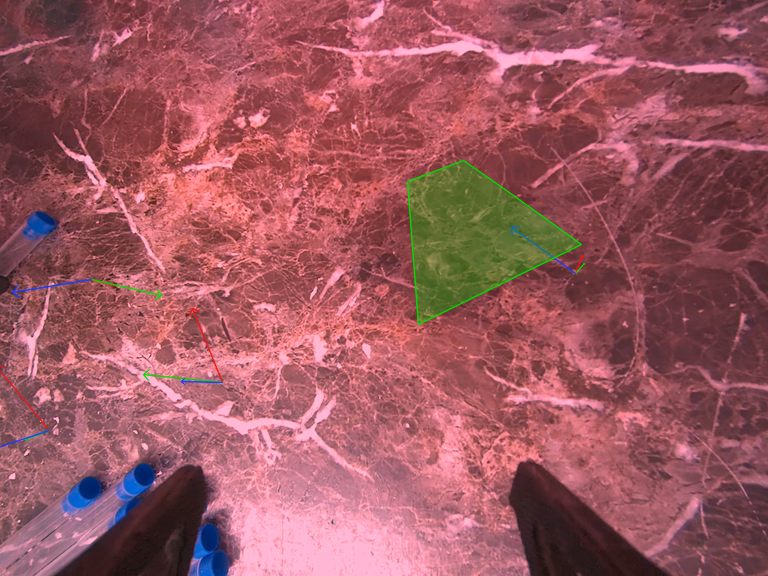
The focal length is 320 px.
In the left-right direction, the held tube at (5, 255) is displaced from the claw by 28 centimeters left.
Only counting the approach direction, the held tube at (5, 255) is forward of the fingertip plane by 18 centimeters.
